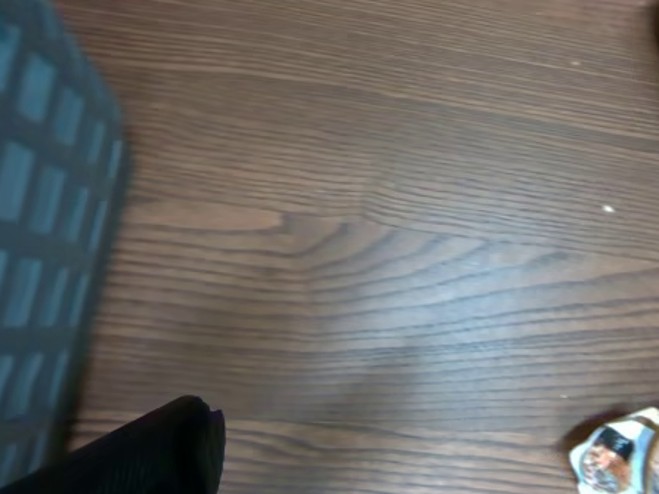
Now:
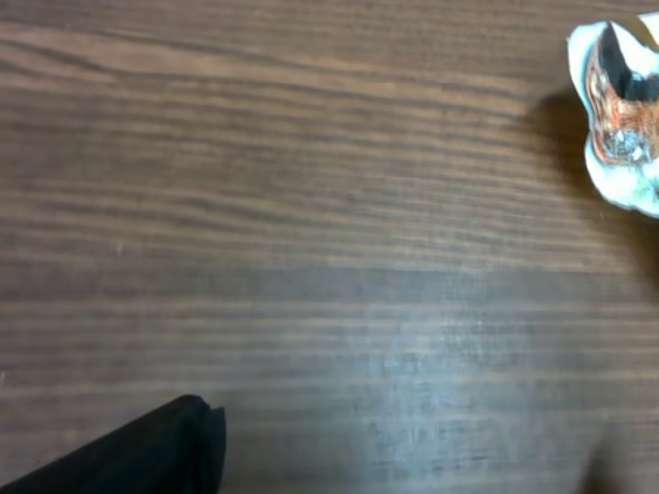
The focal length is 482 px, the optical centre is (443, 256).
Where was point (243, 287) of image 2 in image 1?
out of view
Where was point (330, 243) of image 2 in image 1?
out of view
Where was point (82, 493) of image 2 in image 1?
on the gripper
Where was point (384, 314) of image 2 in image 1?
out of view
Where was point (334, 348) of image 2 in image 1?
out of view
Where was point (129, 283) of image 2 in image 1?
out of view
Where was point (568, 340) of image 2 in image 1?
out of view
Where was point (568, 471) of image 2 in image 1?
out of view
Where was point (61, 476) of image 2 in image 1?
on the gripper
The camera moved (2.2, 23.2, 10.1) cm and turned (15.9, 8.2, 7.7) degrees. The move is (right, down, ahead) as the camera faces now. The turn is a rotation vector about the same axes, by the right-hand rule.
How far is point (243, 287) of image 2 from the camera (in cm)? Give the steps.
In image 1: out of view, so can't triangulate
Depth by eye ≈ 11.5 cm
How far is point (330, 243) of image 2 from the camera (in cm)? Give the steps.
In image 1: out of view, so can't triangulate
Depth by eye ≈ 12.6 cm
